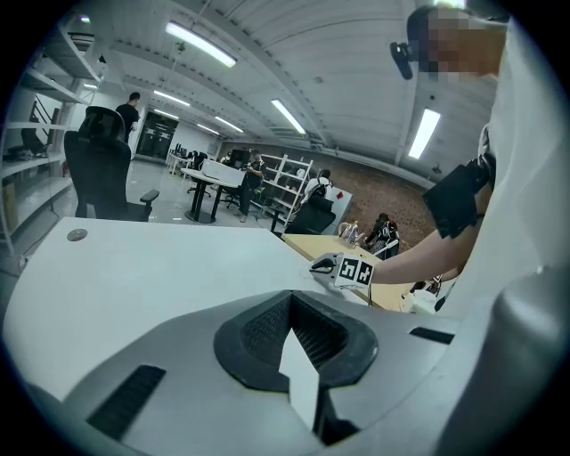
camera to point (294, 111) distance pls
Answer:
Approx. 2.65 m
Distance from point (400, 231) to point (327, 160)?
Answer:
Approx. 2.79 m
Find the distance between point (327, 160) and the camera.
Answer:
Approx. 3.76 m
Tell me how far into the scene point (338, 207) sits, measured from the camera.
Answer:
Approx. 3.04 m
